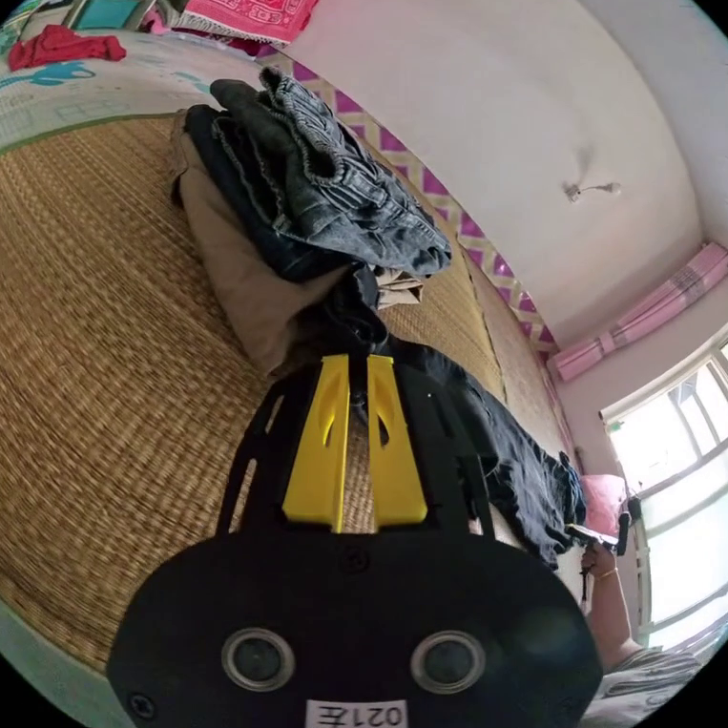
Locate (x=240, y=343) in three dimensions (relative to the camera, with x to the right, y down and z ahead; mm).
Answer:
(-141, -22, 289)

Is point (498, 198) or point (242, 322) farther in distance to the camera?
point (498, 198)

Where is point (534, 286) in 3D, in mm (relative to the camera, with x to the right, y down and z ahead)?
(1889, -835, 2543)

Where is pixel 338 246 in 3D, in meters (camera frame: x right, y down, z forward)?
(-0.032, -0.147, 0.318)

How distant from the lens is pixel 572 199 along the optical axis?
1771 millimetres

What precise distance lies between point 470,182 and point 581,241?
1.314 m

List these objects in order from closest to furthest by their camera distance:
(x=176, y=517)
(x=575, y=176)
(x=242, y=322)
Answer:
(x=176, y=517)
(x=242, y=322)
(x=575, y=176)

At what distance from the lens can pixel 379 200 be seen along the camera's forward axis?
0.290 metres

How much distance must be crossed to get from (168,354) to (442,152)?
259.8 cm

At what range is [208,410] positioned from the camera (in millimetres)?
229

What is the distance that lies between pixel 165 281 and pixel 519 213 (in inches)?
110.48

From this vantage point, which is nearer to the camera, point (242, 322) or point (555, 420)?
point (242, 322)

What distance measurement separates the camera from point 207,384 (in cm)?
24.0

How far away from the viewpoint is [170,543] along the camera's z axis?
14.9cm

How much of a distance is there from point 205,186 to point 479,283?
189.4 cm

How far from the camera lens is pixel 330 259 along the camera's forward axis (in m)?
0.361

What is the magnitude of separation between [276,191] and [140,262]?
0.179 meters

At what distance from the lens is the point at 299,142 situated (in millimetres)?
235

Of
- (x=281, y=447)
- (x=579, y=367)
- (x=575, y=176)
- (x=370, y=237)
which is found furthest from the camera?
(x=579, y=367)

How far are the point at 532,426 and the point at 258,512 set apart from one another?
4.387 feet

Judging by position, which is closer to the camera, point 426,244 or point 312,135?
point 312,135

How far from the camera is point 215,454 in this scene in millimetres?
214

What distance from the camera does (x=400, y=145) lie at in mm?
1870
